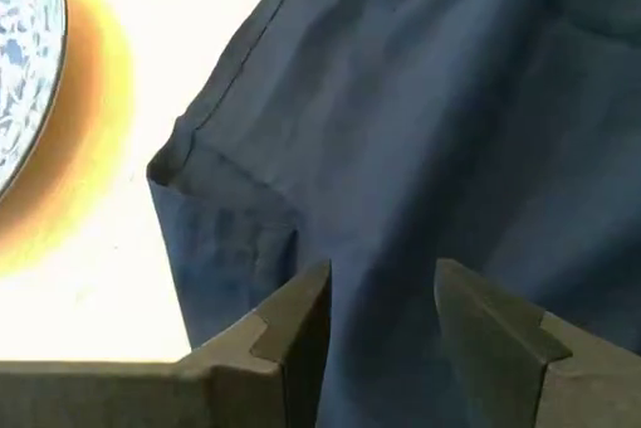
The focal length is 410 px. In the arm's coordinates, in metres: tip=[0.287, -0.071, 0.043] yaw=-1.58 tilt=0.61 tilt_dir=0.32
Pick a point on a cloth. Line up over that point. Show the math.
Cloth: at (485, 120)
Where the gripper would land: (398, 282)
Gap right in the image ≈ 0.035 m
Gap up in the image ≈ 0.060 m
Image right, in the arm's axes = (cos(yaw), sin(yaw)) = (cos(-1.58), sin(-1.58)) = (-0.009, -1.000)
Image up, in the arm's axes = (-sin(yaw), cos(yaw)) = (1.000, -0.009)
Move = gap right × image right + gap up × image up = 0.035 × (-0.009, -1.000) + 0.060 × (1.000, -0.009) = (0.060, -0.036) m
New position = tip + move = (0.287, -0.071) + (0.060, -0.036) = (0.347, -0.107) m
Length of the move = √(0.060² + (-0.036)²) = 0.070 m
Lined up to begin with (within 0.02 m)? 0.070 ≥ 0.02, so no
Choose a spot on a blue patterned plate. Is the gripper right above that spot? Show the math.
Blue patterned plate: at (3, 10)
Where the gripper would land: (398, 282)
Gap right in the image ≈ -0.225 m
Gap up in the image ≈ 0.159 m
Image right, in the arm's axes = (cos(yaw), sin(yaw)) = (cos(-1.58), sin(-1.58)) = (-0.009, -1.000)
Image up, in the arm's axes = (-sin(yaw), cos(yaw)) = (1.000, -0.009)
Move = gap right × image right + gap up × image up = -0.225 × (-0.009, -1.000) + 0.159 × (1.000, -0.009) = (0.161, 0.224) m
New position = tip + move = (0.287, -0.071) + (0.161, 0.224) = (0.448, 0.153) m
Length of the move = √(0.161² + 0.224²) = 0.276 m
Lined up (within 0.02 m)? 0.276 ≥ 0.02, so no
